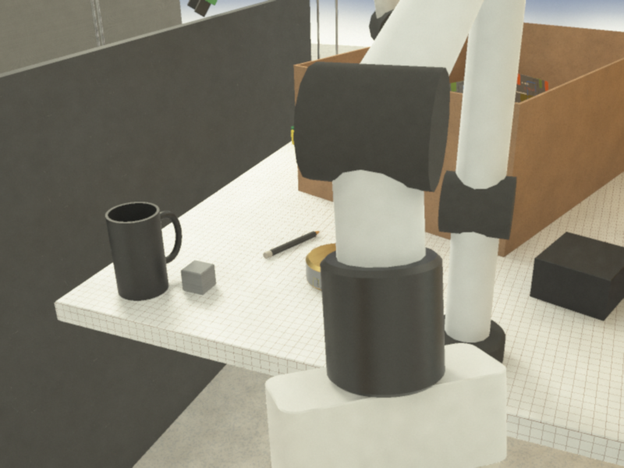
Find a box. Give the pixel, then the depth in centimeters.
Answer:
(580, 275), 82.7 centimeters

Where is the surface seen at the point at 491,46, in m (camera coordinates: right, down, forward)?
(0.163, -0.170, 0.632)

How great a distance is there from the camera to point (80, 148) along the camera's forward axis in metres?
1.210

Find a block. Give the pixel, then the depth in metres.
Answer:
(198,277), 0.896 metres

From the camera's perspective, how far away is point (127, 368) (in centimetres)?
143.7

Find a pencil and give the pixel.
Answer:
(290, 244)

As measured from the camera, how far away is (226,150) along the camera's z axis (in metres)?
1.669

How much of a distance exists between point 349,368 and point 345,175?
101 mm

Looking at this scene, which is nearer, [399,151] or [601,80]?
[399,151]

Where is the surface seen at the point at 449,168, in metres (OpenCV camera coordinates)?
(0.197, -0.093, 0.995)

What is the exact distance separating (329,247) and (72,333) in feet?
1.910

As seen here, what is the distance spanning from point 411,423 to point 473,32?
1.328 ft

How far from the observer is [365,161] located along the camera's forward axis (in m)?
0.342

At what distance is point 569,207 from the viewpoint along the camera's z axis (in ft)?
3.677

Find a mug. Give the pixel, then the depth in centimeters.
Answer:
[140,249], 86.9 centimeters

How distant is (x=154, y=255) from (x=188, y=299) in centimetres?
7.2

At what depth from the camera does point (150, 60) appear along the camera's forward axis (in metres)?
1.349

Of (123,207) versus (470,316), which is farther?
(123,207)

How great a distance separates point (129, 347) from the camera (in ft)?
4.694

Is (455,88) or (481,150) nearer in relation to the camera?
(481,150)

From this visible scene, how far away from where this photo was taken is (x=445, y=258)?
984 millimetres
